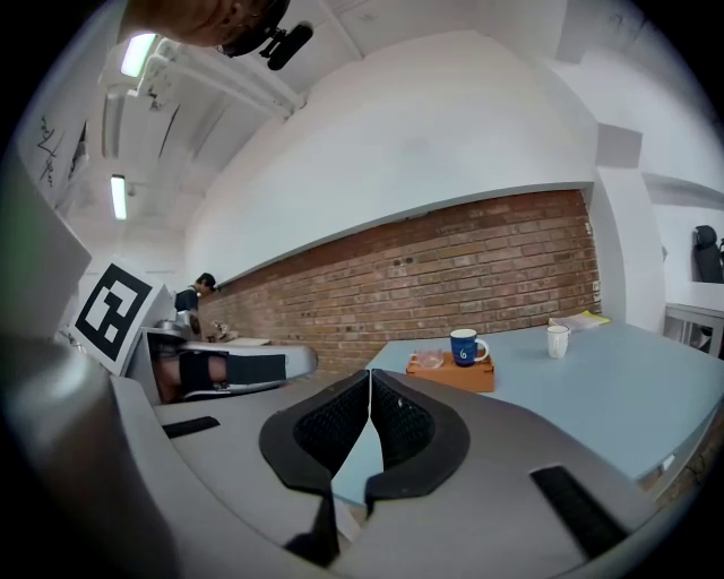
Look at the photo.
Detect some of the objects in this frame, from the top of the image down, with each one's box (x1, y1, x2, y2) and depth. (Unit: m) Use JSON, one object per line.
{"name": "blue mug", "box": [450, 329, 490, 366], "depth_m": 0.397}
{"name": "orange cardboard box", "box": [406, 352, 494, 392], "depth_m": 0.368}

